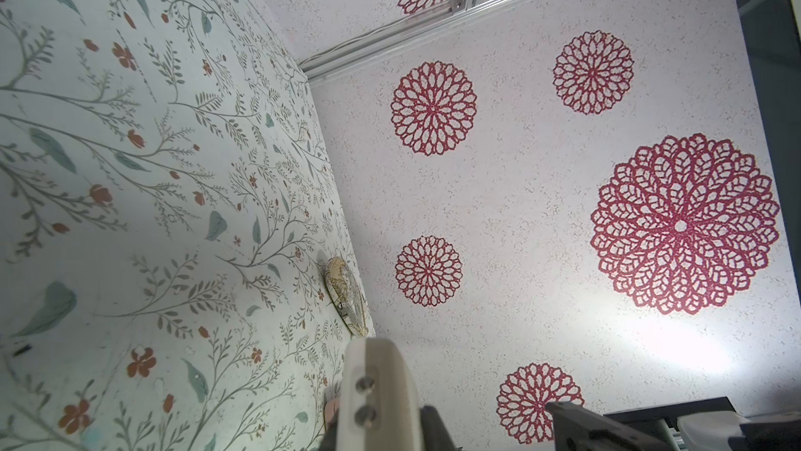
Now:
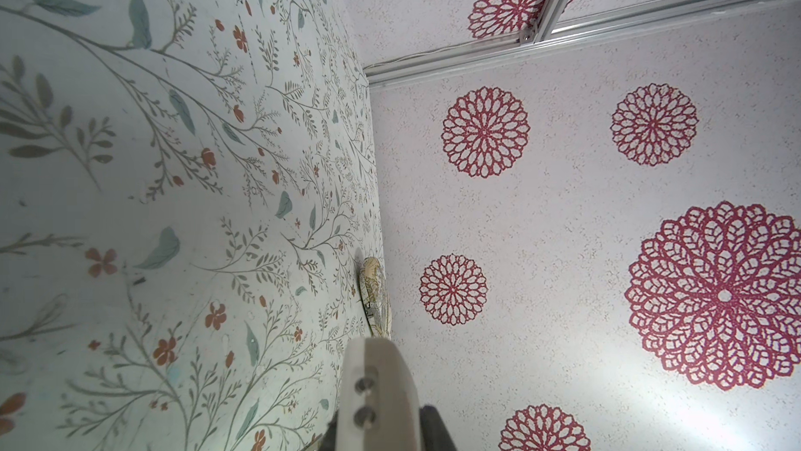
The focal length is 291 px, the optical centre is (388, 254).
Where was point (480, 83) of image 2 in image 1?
[420, 59]
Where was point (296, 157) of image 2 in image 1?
[223, 171]
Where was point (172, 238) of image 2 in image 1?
[63, 293]
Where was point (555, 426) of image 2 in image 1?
[546, 381]
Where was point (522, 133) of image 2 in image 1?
[470, 103]
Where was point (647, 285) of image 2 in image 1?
[610, 230]
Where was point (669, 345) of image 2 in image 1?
[638, 282]
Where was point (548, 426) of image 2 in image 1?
[540, 383]
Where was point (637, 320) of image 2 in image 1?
[605, 265]
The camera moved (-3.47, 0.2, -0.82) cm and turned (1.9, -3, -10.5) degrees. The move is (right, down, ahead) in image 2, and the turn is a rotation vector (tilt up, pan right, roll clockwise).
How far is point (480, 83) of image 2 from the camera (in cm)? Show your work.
Same point in image 1: (420, 59)
Lens distortion: small, but non-square pixels can throw off triangulation
Estimated depth: about 72.1 cm
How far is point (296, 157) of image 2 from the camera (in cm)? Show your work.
Same point in image 1: (223, 171)
Lens distortion: small
Corrected for the turn = (223, 171) rotated by (-1.9, 3, 10.5) degrees = (260, 157)
Shift in x = 260 - 296 = -36 px
Pixels from centre = 260 - 388 = -128 px
Depth = (focal length * move right - pixels from centre * move ahead) / shift = (291 * (-3.47) - (-128) * (-0.82)) / (-36) = (-1009.77 - 104.96) / (-36) = -1114.73 / (-36) = 31.0 cm
